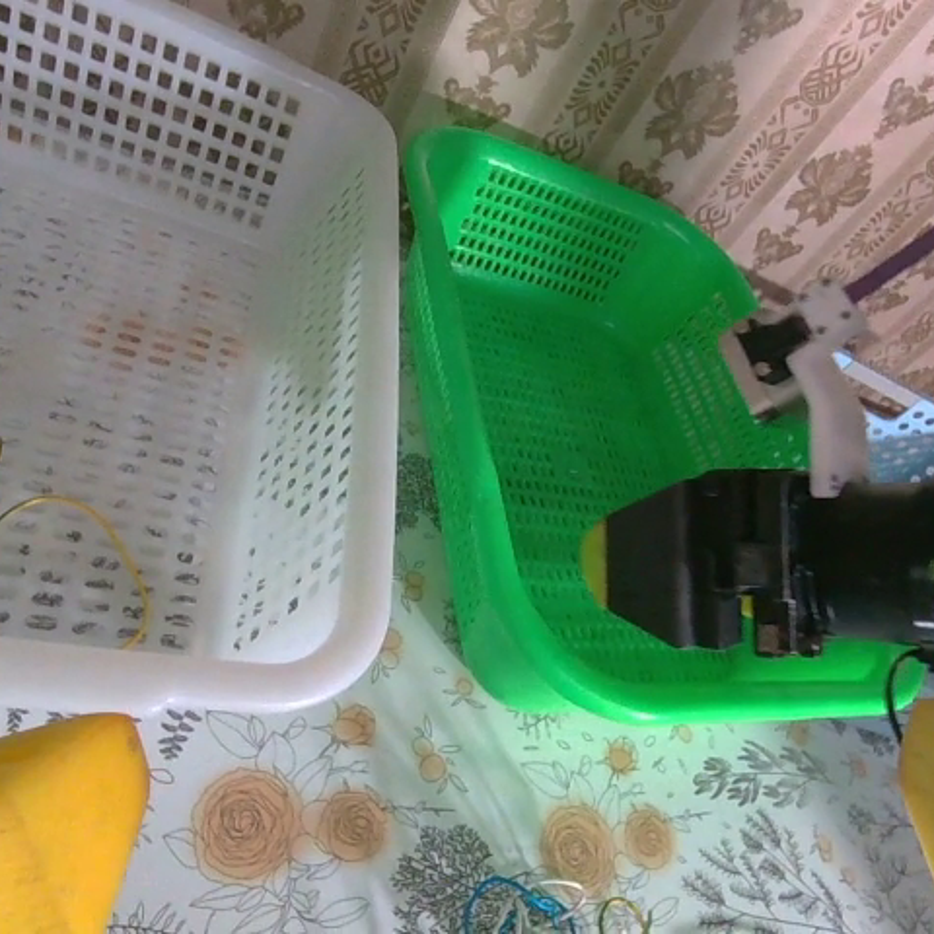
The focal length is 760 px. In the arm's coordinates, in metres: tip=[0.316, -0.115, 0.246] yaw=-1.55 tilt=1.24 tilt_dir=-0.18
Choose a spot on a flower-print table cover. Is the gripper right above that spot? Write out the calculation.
Flower-print table cover: pixel (359, 812)
Going straight down, the gripper lands: below the image
Gap right in the image ≈ 0.053 m
Gap up in the image ≈ 0.065 m
Image right, in the arm's axes = (cos(yaw), sin(yaw)) = (cos(-1.55), sin(-1.55)) = (0.021, -1.000)
Image up, in the arm's axes = (-sin(yaw), cos(yaw)) = (1.000, 0.021)
Move = gap right × image right + gap up × image up = 0.053 × (0.021, -1.000) + 0.065 × (1.000, 0.021) = (0.066, -0.052) m
Target = tip + move = (0.316, -0.115) + (0.066, -0.052) = (0.382, -0.167) m
Length of the move = √(0.066² + (-0.052)²) = 0.084 m
Lined up (within 0.02 m)? 0.084 ≥ 0.02, so no
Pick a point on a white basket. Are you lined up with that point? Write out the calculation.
White basket: pixel (139, 213)
Going straight down, the gripper lands: below the image
Gap right in the image ≈ -0.122 m
Gap up in the image ≈ 0.354 m
Image right, in the arm's axes = (cos(yaw), sin(yaw)) = (cos(-1.55), sin(-1.55)) = (0.021, -1.000)
Image up, in the arm's axes = (-sin(yaw), cos(yaw)) = (1.000, 0.021)
Move = gap right × image right + gap up × image up = -0.122 × (0.021, -1.000) + 0.354 × (1.000, 0.021) = (0.351, 0.129) m
Target = tip + move = (0.316, -0.115) + (0.351, 0.129) = (0.667, 0.014) m
Length of the move = √(0.351² + 0.129²) = 0.374 m
Lined up (within 0.02 m)? 0.374 ≥ 0.02, so no
